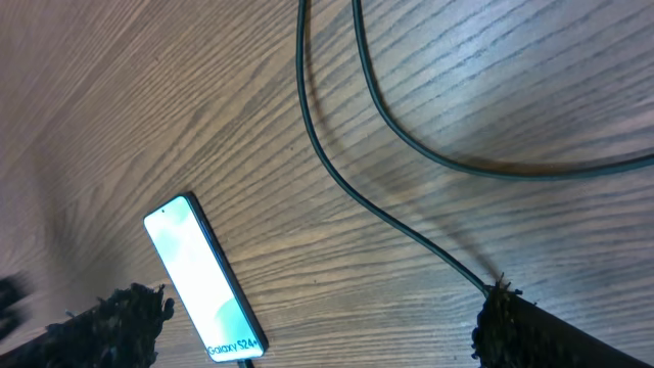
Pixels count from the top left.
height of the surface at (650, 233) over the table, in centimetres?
0.0 centimetres.

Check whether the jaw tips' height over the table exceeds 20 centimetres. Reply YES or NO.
NO.

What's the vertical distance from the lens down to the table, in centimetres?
20.3 centimetres.

